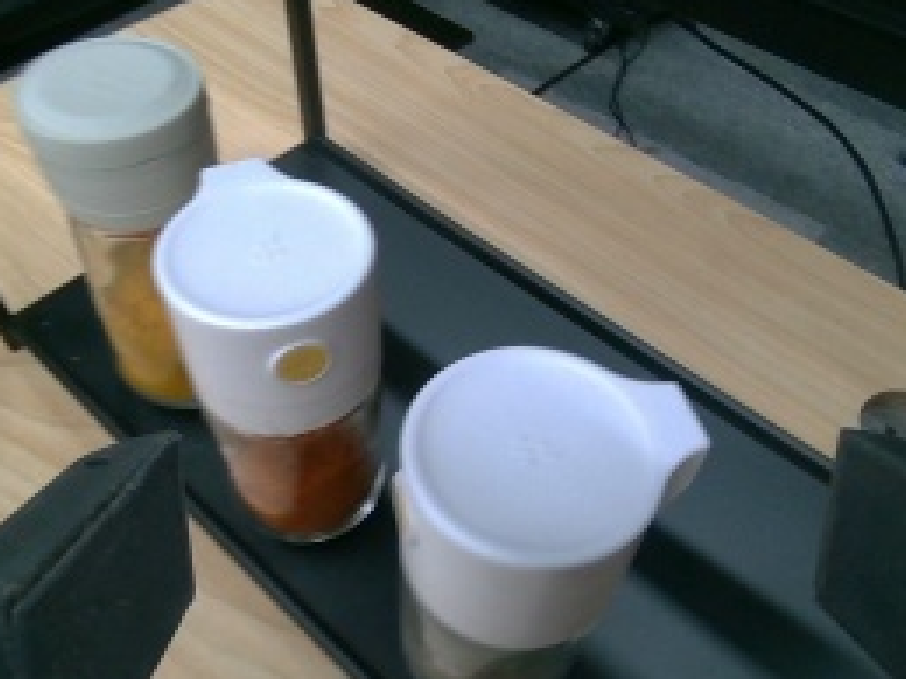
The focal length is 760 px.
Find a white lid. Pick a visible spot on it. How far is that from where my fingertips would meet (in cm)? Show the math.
Where the fingertips would meet: pixel (489, 457), depth ≈ 11.2 cm
White lid: pixel (267, 246), depth ≈ 20.7 cm
Ahead = object depth - fingertip depth = 20.7 - 11.2 = 9.5 cm
Right of the fingertips ≈ -5.3 cm
Down from the fingertips ≈ -5.2 cm
Straight-line distance = √(ahead² + right² + down²) = √(9.5² + (-5.3)² + (-5.2)²) = 12.1 cm
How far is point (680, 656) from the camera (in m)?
0.275
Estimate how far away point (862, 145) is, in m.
1.499
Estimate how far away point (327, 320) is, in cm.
19.6
